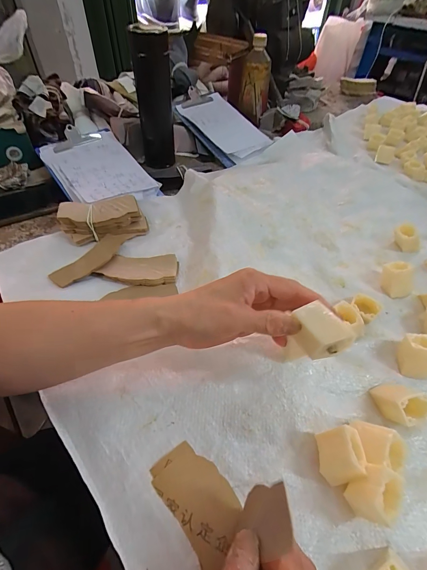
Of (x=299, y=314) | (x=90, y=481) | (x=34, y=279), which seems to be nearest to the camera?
(x=299, y=314)

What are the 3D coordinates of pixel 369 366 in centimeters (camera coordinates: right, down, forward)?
(17.6, 9.2, 33.7)

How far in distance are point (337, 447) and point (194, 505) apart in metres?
0.13

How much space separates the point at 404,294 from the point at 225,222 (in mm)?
269

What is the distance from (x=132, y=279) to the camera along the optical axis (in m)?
0.40

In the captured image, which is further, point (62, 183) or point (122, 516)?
point (62, 183)

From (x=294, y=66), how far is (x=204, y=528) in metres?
1.16

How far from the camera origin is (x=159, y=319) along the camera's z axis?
0.25 m

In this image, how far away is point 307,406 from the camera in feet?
0.97

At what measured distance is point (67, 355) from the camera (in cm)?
25.1

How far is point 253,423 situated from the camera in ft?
0.94

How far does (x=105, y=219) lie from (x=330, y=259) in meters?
0.34

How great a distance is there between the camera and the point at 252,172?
0.56 meters

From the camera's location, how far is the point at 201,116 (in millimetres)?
703

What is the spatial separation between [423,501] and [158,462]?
0.759ft

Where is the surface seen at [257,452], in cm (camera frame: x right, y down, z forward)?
(4.1, 15.5, 27.6)

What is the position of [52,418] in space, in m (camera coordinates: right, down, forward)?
(-0.157, 0.130, 0.290)

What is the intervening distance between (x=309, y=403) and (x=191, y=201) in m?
0.37

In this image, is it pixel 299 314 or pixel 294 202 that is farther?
pixel 294 202

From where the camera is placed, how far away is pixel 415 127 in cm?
78.5

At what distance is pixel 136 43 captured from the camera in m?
0.54

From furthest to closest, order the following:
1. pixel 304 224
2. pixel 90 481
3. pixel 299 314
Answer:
pixel 304 224, pixel 90 481, pixel 299 314

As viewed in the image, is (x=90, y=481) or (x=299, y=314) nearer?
(x=299, y=314)
